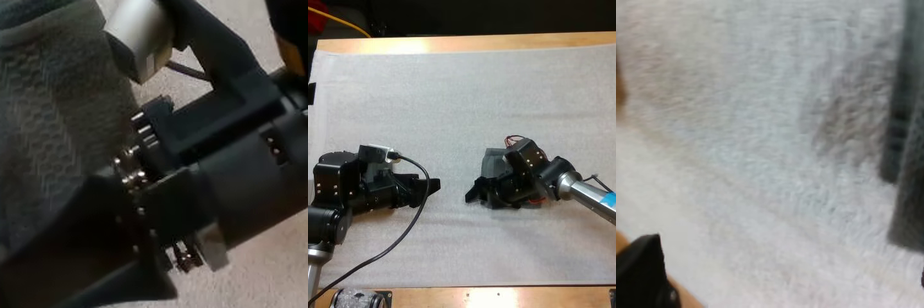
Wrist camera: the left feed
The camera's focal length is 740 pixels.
**So how far away from us is the spot at pixel (x=59, y=253) in this picture?**
From where the picture was taken, the spot at pixel (x=59, y=253) is about 25.2 cm away.

**Estimate depth: the spot at pixel (x=255, y=92).**
The distance between the lens and the spot at pixel (x=255, y=92) is 26.5 cm.

**Which object lies further away from the lens, the spot at pixel (x=73, y=231) or the spot at pixel (x=73, y=39)?**
From the camera's viewpoint, the farther of the spot at pixel (x=73, y=231) and the spot at pixel (x=73, y=39) is the spot at pixel (x=73, y=39).

**How far does the camera sit from the spot at pixel (x=235, y=137)?**
The spot at pixel (x=235, y=137) is at a depth of 26.4 cm.

